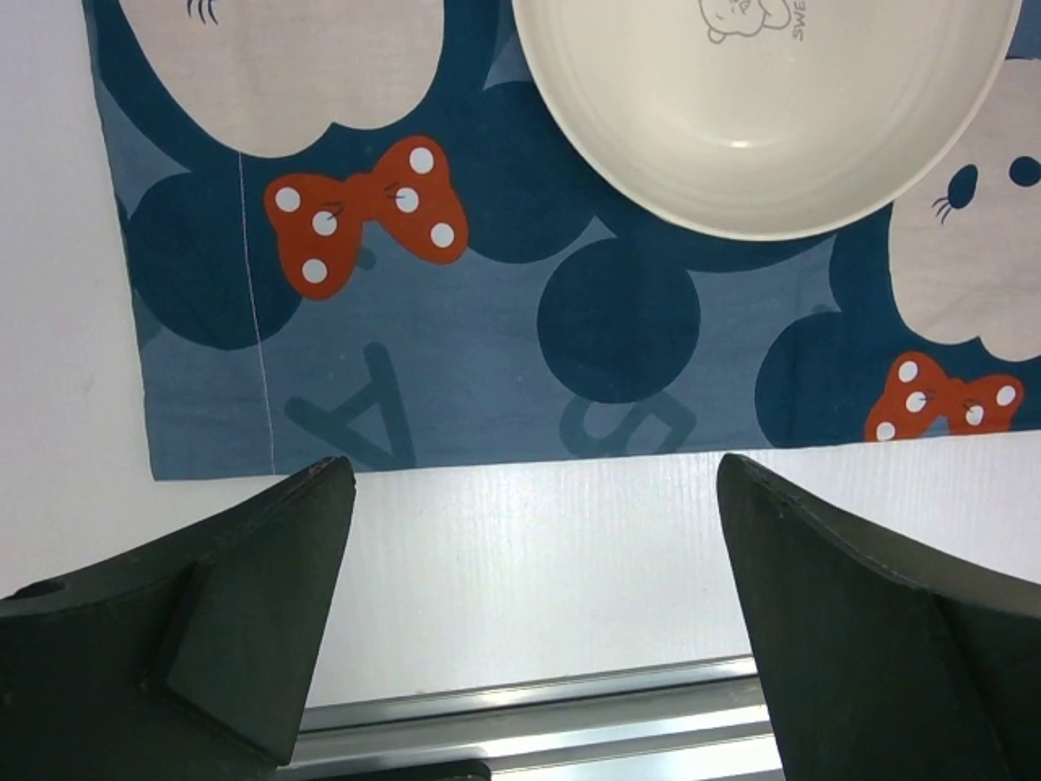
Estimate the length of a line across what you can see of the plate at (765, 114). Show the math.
Physical span ≈ 16.8 cm
Edges: (555, 120), (971, 120)
Span in pixels = 971 - 555 = 416 px
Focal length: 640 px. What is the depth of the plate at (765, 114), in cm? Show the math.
Depth = focal length * physical span / span in pixels = 640 * 16.8 / 416 = 25.8 cm
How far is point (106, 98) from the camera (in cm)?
24.0
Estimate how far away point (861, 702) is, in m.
0.083
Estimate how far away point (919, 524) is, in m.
0.315
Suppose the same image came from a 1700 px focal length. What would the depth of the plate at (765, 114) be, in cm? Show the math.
Depth = focal length * physical span / span in pixels = 1700 * 16.8 / 416 = 68.7 cm
